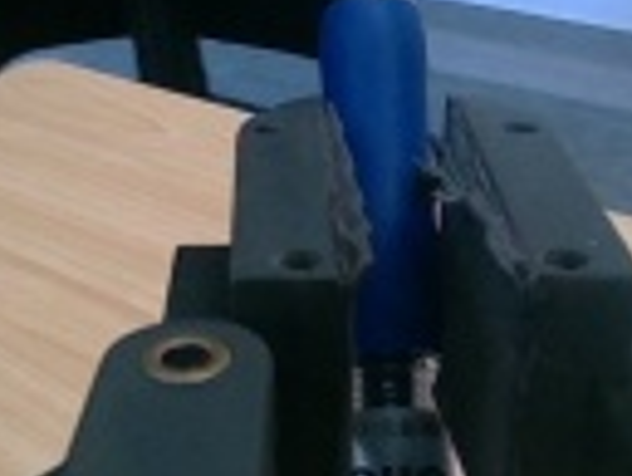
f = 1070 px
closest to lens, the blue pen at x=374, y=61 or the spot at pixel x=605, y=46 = blue pen at x=374, y=61
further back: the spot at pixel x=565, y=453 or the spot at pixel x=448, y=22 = spot at pixel x=448, y=22
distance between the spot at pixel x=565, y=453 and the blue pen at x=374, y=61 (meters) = 0.039
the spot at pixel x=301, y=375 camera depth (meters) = 0.078
